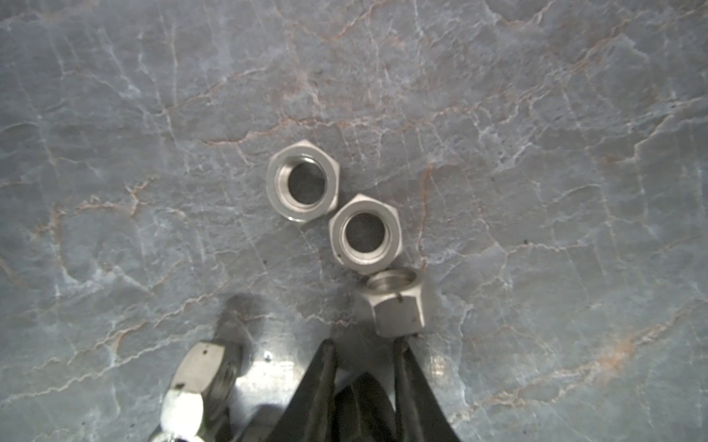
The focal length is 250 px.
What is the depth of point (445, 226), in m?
0.094
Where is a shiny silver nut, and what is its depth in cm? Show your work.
Pixel: (301, 160)
Opposite edges: (268, 198), (339, 165)
Apparent size = sqrt((339 - 268)^2 + (198 - 165)^2) = 78 px
Physical size ≈ 2.6 cm
Depth = focal length * physical size / apparent size = 250 * 2.6 / 78 = 8.3 cm
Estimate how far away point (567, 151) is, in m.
0.091
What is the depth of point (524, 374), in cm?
9.8
